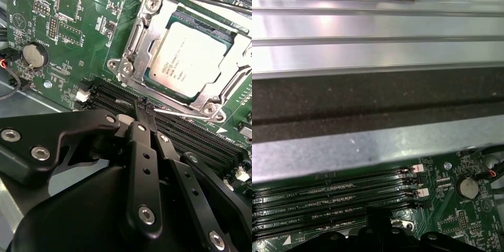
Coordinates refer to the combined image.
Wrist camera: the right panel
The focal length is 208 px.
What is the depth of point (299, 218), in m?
0.168
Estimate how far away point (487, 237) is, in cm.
19.6
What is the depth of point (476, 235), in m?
0.195
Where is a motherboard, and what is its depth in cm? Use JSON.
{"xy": [456, 221], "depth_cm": 19.5}
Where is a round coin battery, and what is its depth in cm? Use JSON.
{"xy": [467, 186], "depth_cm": 19.8}
